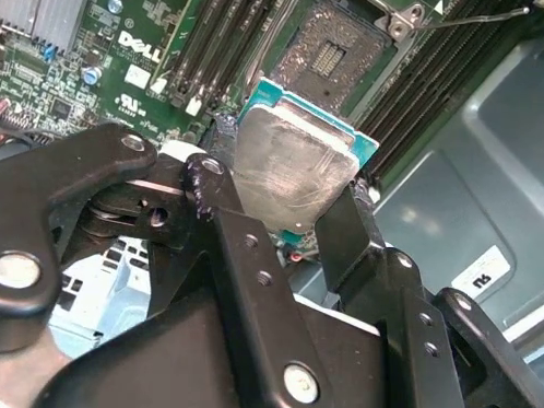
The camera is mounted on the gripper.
the cpu at pixel (297, 173) range from camera (inches): 5.7
the thin locking lever at pixel (486, 19) distance from lens (inches): 9.6
farther target (the surface at (391, 265), the surface at (181, 55)): surface at (181, 55)
